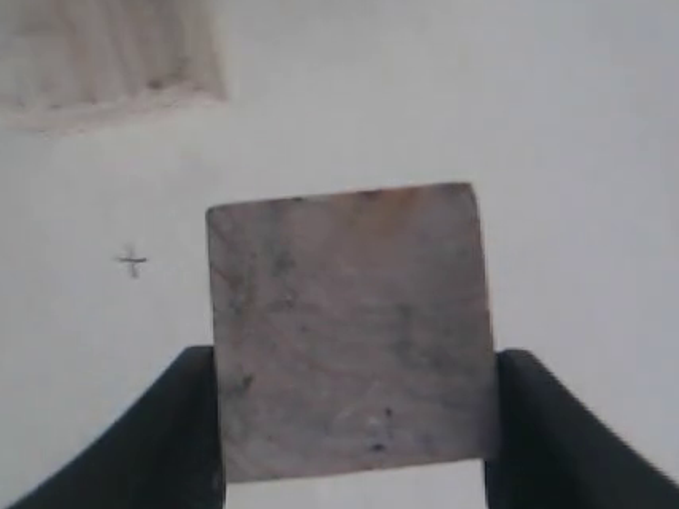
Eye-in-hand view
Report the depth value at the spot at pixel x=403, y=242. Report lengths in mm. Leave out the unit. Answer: 99
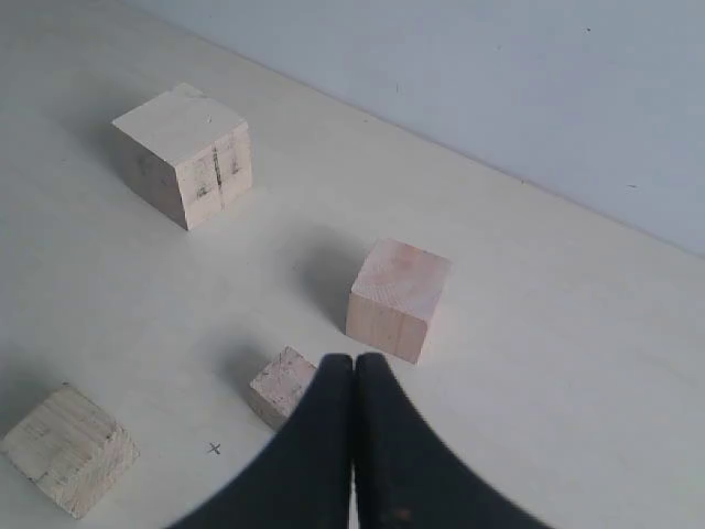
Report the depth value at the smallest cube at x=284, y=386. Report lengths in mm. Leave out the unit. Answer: 351
